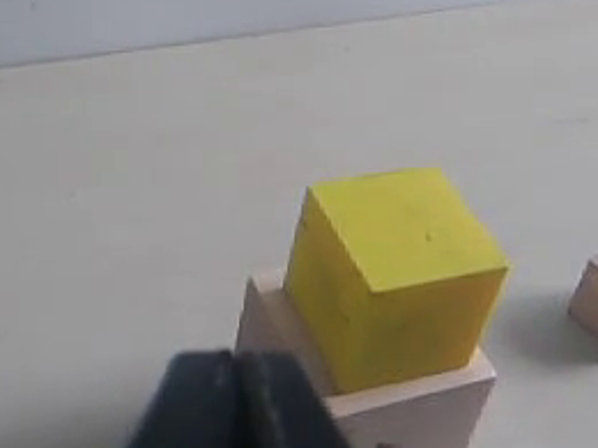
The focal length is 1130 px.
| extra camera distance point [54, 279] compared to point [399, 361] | 12.7cm |
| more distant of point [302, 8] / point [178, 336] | point [302, 8] |
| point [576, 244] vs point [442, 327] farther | point [576, 244] |
